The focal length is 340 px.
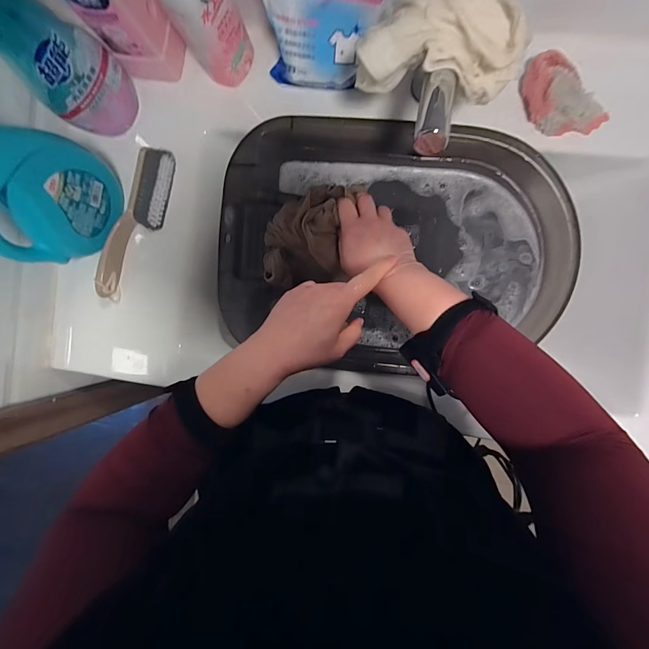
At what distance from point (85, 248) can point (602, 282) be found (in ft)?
2.33

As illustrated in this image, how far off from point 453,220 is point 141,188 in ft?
1.42

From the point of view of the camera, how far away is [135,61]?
0.46m

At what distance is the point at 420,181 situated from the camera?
49.5cm

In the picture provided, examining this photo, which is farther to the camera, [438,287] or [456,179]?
[456,179]

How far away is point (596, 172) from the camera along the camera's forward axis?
473mm

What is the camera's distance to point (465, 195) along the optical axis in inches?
19.22

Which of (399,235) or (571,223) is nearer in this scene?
(399,235)

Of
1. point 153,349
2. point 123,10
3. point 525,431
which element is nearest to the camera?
point 525,431

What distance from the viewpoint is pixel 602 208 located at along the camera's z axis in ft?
1.56

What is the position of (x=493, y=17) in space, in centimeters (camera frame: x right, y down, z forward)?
(14.2, -25.8, 28.5)

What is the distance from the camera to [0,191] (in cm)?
34.6

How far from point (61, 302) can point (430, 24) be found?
1.905ft

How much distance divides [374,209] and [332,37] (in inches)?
7.68

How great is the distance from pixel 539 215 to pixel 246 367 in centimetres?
44.3

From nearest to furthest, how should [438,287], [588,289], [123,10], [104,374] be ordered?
[438,287]
[123,10]
[588,289]
[104,374]

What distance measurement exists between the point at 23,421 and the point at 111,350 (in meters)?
0.16

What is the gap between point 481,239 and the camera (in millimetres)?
487

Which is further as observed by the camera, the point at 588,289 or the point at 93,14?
the point at 588,289

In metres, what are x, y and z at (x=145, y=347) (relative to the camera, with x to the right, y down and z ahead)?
(-0.346, 0.045, 0.658)

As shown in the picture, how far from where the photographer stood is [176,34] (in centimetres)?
44.6

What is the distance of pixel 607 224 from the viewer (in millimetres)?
470

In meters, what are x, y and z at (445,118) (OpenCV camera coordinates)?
(0.106, -0.179, 0.296)
